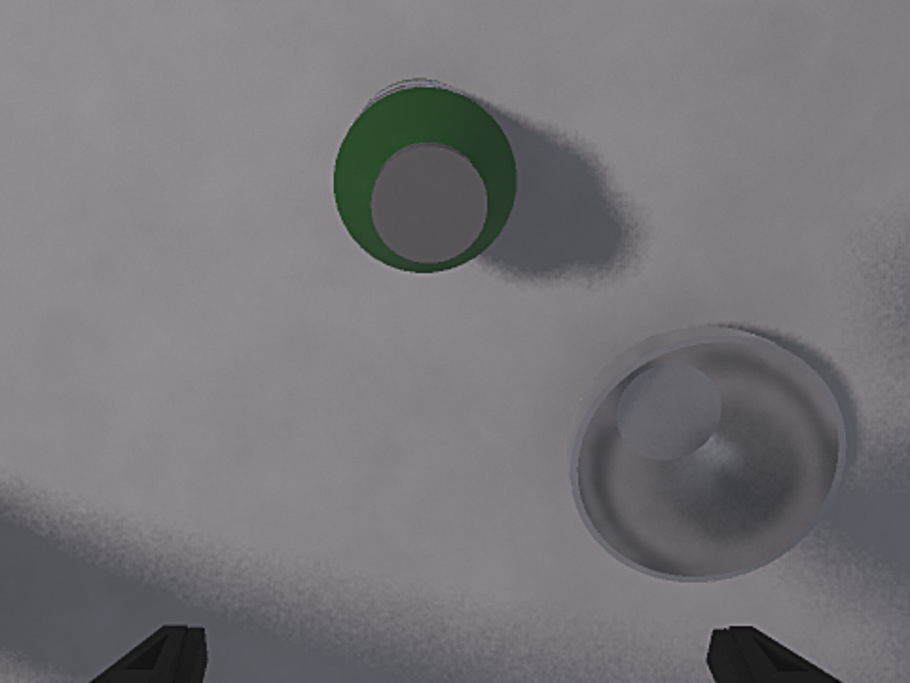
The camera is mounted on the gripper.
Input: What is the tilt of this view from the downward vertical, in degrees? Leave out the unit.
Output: 19
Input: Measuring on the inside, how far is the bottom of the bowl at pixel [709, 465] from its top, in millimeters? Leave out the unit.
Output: 51
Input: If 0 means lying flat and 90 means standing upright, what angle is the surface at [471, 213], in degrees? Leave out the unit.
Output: 0
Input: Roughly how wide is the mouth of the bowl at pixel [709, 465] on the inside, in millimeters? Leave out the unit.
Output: 98
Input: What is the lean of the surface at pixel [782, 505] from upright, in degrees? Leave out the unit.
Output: 15
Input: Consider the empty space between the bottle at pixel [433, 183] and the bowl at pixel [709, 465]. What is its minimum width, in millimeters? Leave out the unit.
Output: 76
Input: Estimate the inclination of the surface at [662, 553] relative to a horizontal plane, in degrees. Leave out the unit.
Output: 79
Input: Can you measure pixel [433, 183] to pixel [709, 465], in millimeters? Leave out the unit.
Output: 225
